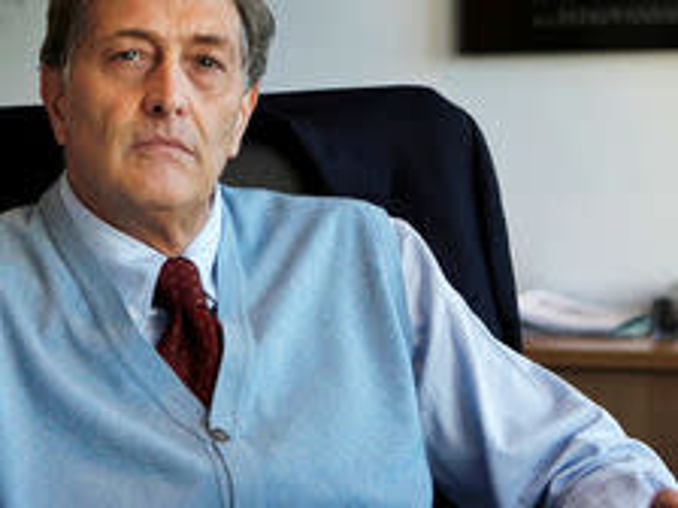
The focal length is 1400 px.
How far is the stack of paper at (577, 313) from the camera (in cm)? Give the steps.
Edge pixels: (519, 307), (651, 328)
Real size ~ 23.4 cm
Size in pixels = sqrt((651 - 519)**2 + (328 - 307)**2) = 134 px
Depth = focal length * real size / size in pixels = 1400 * 23.4 / 134 = 244.5 cm
